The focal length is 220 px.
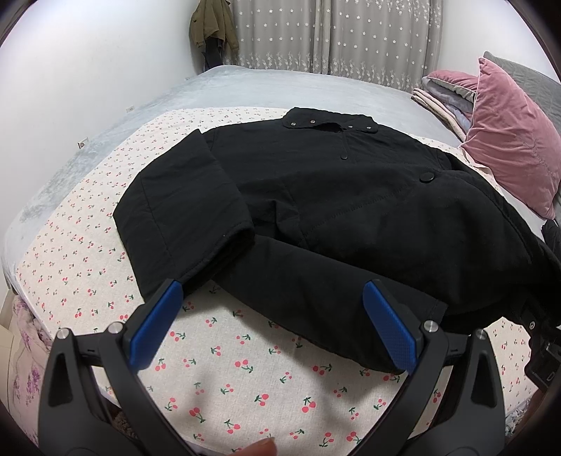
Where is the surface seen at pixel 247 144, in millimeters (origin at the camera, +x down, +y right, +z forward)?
(-156, -48, 401)

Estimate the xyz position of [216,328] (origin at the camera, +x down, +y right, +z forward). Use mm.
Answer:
(102, -55, 192)

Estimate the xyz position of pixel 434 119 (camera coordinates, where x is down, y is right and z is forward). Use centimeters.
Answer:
(-49.2, 76.0, 71.0)

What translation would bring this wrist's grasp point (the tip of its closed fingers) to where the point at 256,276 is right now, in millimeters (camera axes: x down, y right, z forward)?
(8, -13, 48)

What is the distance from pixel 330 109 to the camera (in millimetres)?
606

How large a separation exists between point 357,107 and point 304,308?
0.734 m

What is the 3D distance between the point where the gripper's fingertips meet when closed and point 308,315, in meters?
0.047

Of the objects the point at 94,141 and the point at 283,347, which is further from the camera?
the point at 94,141

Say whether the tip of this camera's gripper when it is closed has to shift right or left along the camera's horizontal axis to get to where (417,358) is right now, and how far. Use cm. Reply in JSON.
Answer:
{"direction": "right", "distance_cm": 5.1}

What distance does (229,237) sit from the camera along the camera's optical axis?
18.1 cm

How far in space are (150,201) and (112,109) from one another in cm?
145.4

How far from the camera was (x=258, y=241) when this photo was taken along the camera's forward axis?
0.620ft

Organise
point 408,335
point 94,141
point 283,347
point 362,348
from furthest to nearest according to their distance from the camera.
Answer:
point 94,141 → point 283,347 → point 362,348 → point 408,335

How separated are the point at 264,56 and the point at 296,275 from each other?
2.419 m

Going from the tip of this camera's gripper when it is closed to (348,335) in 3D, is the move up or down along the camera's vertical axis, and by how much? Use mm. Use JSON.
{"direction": "down", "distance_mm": 40}

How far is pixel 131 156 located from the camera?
460mm

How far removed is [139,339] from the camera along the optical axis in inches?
2.36

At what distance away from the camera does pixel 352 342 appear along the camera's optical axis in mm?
124

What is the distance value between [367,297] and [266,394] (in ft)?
0.416

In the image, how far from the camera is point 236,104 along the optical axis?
647 millimetres

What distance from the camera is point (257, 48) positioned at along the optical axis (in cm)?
171.6

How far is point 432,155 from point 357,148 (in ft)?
0.650

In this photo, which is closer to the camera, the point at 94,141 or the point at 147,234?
the point at 147,234

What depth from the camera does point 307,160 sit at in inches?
14.05

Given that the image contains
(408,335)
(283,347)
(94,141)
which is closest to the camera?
(408,335)

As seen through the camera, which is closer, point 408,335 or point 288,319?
point 408,335

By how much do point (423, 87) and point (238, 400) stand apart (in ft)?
4.992
